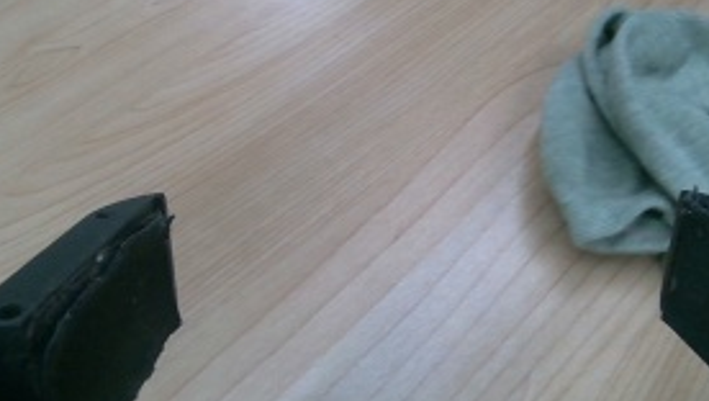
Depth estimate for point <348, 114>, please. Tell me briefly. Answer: In camera coordinates, point <348, 114> has a depth of 20.7 cm.
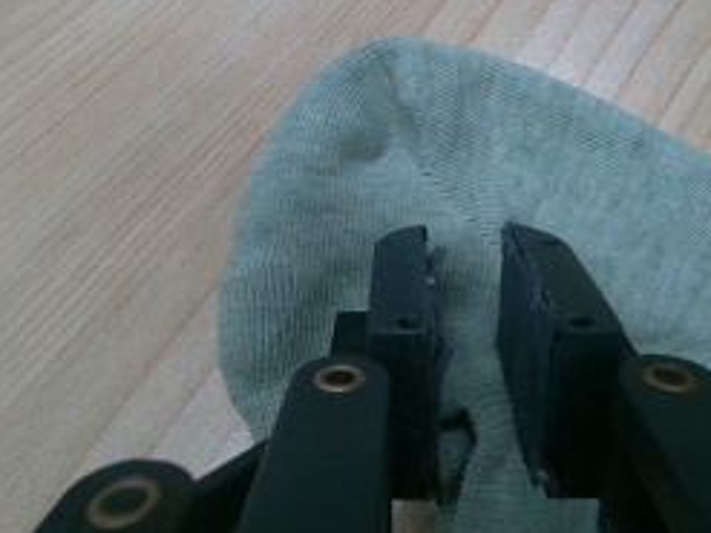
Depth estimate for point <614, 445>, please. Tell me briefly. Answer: In camera coordinates, point <614, 445> has a depth of 6.7 cm.
